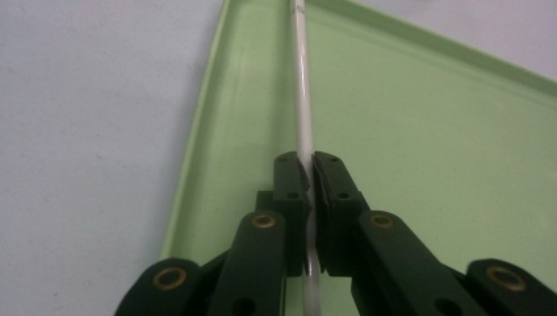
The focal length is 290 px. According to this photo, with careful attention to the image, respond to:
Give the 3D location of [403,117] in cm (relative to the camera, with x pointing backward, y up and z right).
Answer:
(-17.1, 2.4, 7.5)

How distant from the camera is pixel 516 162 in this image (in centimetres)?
18.9

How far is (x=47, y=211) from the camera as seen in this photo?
0.09 m

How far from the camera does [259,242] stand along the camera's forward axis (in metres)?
0.06

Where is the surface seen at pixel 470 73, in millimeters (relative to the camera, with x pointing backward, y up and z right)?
(-216, 65, 147)

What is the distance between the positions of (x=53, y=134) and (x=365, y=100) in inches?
5.90

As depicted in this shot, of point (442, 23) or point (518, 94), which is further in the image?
point (442, 23)

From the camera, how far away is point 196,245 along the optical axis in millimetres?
102

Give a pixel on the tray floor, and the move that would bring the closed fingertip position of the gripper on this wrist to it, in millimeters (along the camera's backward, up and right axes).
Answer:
(426,163), offset (-48, 4, 74)

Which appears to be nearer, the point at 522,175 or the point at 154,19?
the point at 154,19

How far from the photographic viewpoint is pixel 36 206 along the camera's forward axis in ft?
0.31

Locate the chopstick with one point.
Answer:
[302,124]

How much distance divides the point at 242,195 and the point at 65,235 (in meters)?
0.06

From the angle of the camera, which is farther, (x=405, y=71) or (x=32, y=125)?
(x=405, y=71)

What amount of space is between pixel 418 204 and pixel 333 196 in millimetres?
93

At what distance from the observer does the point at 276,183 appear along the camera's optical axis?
0.08 meters

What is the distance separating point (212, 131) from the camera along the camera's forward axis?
0.403ft

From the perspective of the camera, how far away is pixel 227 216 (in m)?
0.11

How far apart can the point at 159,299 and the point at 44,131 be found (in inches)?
3.66
